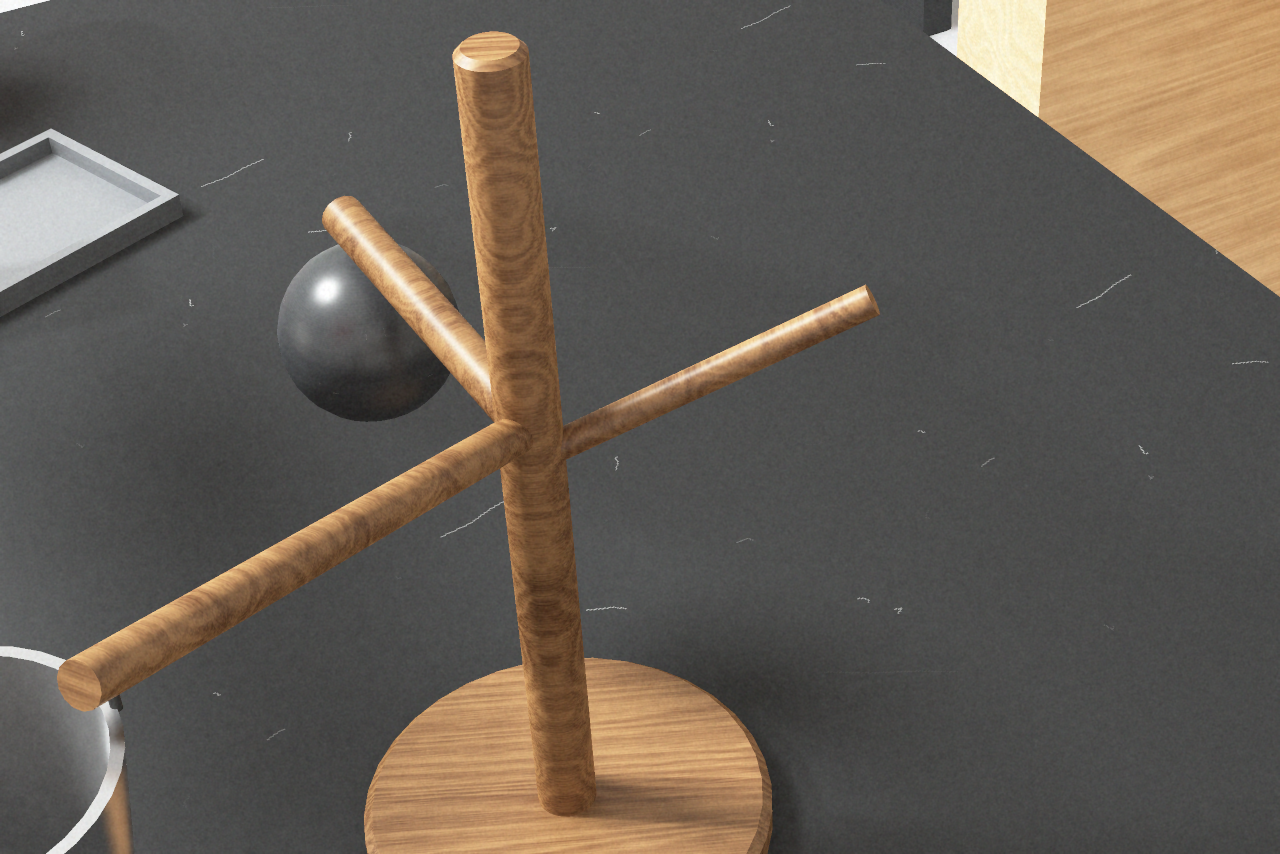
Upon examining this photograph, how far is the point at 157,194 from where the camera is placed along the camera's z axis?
3.284 feet

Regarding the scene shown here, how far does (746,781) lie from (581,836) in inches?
2.19

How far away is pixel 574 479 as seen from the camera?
0.844 m

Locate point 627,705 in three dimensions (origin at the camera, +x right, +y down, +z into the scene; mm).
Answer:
(-4, 92, 728)

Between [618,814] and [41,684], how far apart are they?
0.844 ft

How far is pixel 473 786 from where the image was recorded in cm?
70.3

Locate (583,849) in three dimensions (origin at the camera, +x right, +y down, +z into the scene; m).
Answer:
(-0.017, 0.130, 0.681)

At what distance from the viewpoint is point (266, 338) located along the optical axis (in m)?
0.927

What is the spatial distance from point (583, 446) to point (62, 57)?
2.053ft

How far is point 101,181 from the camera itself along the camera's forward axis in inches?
40.48

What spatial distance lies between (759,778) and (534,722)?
0.259 ft

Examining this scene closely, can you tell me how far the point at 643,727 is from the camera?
28.35 inches

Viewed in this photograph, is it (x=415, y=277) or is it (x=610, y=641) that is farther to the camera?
(x=610, y=641)

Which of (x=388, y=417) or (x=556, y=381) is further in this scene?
(x=388, y=417)

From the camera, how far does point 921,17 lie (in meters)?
2.988

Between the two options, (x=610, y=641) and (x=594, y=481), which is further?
(x=594, y=481)

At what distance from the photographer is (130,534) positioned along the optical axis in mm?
832
